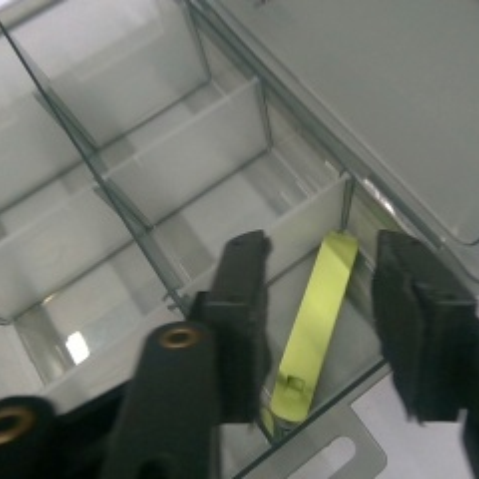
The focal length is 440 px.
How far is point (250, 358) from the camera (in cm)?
7.6
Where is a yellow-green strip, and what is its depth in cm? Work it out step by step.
Location: (314, 326)
Opposite edges: (292, 329), (330, 342)
Apparent size = √((330 − 292)² + (342 − 329)²) = 40 px
Real size ≈ 1.3 cm
Depth = focal length × real size / apparent size = 440 × 1.3 / 40 = 14.3 cm
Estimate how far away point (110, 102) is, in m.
0.176
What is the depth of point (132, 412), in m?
0.054
